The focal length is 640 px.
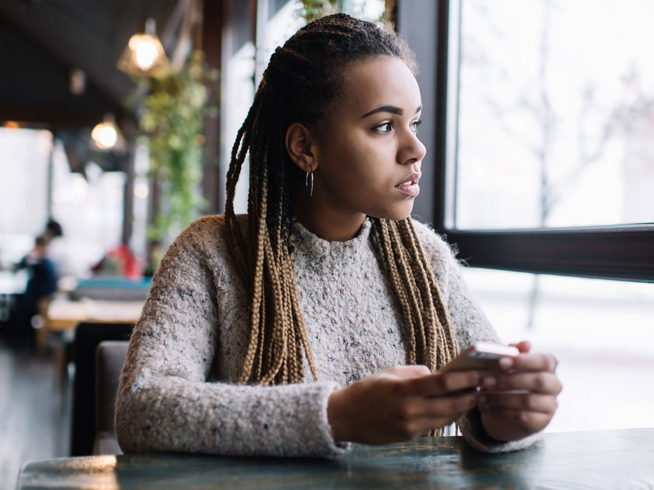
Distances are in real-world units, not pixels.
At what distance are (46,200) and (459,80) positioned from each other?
8.20 meters

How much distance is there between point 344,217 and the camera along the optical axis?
1.18 meters

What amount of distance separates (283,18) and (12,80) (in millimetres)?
6515

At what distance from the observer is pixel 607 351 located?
1.55m

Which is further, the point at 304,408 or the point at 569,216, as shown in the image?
the point at 569,216

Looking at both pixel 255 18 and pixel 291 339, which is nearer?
pixel 291 339

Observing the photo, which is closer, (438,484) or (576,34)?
(438,484)

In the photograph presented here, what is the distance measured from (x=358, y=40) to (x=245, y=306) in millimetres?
497

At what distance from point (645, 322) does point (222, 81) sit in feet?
13.5

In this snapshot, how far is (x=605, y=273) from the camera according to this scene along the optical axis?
1323 mm

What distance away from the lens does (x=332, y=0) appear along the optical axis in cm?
202

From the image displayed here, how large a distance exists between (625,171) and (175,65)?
443 cm

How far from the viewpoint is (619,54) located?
140cm

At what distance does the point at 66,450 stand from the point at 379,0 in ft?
8.74

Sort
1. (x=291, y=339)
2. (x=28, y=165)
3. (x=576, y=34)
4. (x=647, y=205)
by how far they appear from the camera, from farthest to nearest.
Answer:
(x=28, y=165), (x=576, y=34), (x=647, y=205), (x=291, y=339)

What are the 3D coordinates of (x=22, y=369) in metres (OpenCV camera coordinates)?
(-2.60, 1.07, 5.43)

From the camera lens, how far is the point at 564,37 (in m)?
1.60

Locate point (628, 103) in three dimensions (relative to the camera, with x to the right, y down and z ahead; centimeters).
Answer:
(63, -30, 137)

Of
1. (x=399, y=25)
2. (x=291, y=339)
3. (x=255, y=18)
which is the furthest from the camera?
(x=255, y=18)

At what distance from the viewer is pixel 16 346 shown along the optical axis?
261 inches

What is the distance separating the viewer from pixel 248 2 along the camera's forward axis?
177 inches

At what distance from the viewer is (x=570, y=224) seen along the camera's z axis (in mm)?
1576

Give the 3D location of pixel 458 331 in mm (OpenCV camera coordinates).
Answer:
(246, 162, 1208)
